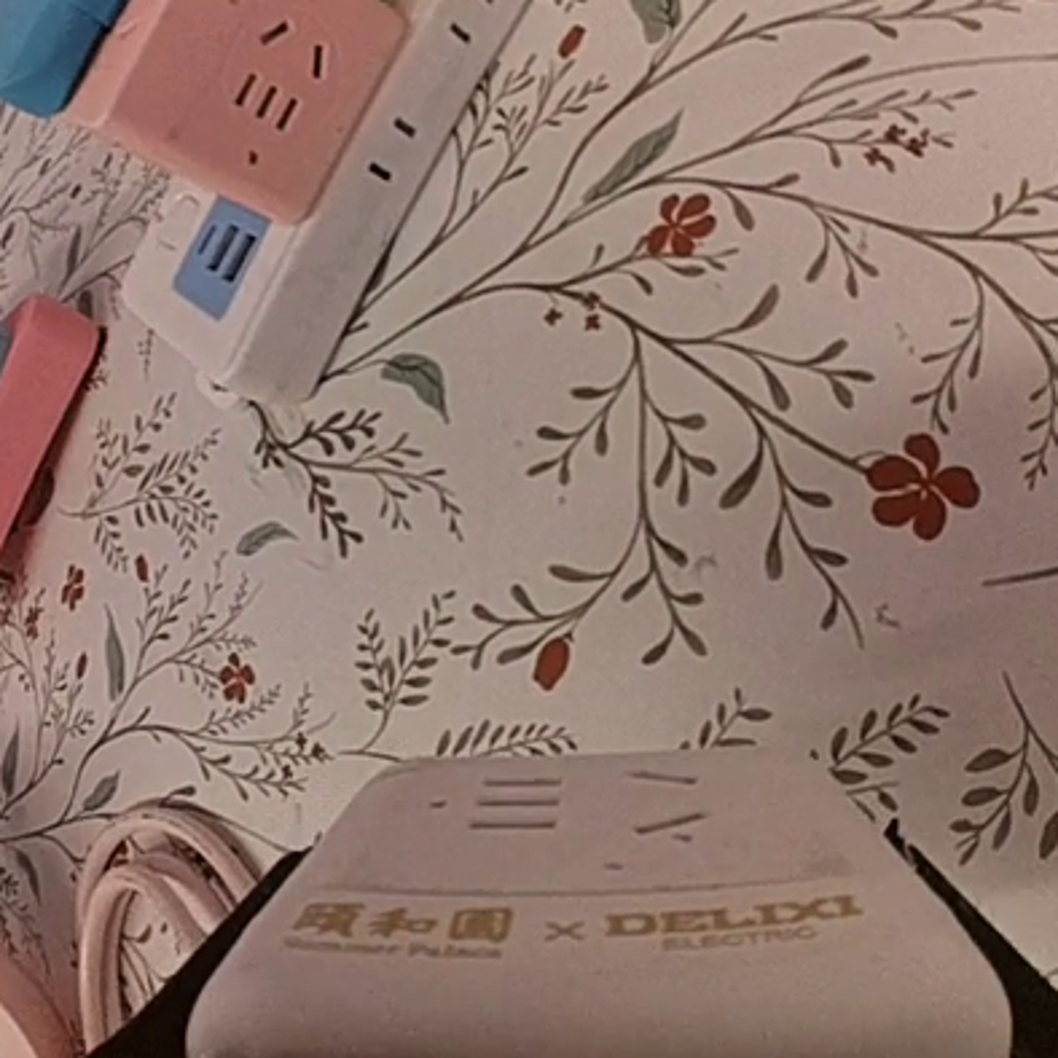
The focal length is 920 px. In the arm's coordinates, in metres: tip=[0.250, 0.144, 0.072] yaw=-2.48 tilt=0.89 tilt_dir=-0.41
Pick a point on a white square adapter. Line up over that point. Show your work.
White square adapter: at (675, 914)
Spot straight below the gripper: (605, 900)
Error right in the image ≈ 0.019 m
Error up in the image ≈ 0.005 m
Image right, in the arm's axes = (cos(yaw), sin(yaw)) = (cos(-2.48), sin(-2.48)) = (-0.789, -0.614)
Image up, in the arm's axes = (-sin(yaw), cos(yaw)) = (0.614, -0.789)
Move = error right * image right + error up * image up = 0.019 * (-0.789, -0.614) + 0.005 * (0.614, -0.789) = (-0.012, -0.016) m
New position = tip + move = (0.250, 0.144) + (-0.012, -0.016) = (0.238, 0.128) m
Length of the move = sqrt((-0.012)^2 + (-0.016)^2) = 0.02000 m
Lined up before the move (within 0.02 m)? 0.02000 >= 0.02, so no
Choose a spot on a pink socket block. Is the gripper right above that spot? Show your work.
Pink socket block: at (245, 60)
Spot straight below the gripper: (605, 900)
Error right in the image ≈ -0.083 m
Error up in the image ≈ 0.155 m
Image right, in the arm's axes = (cos(yaw), sin(yaw)) = (cos(-2.48), sin(-2.48)) = (-0.789, -0.614)
Image up, in the arm's axes = (-sin(yaw), cos(yaw)) = (0.614, -0.789)
Move = error right * image right + error up * image up = -0.083 * (-0.789, -0.614) + 0.155 * (0.614, -0.789) = (0.161, -0.071) m
New position = tip + move = (0.250, 0.144) + (0.161, -0.071) = (0.411, 0.073) m
Length of the move = sqrt(0.161^2 + (-0.071)^2) = 0.176 m
Lined up (within 0.02 m)? 0.176 >= 0.02, so no
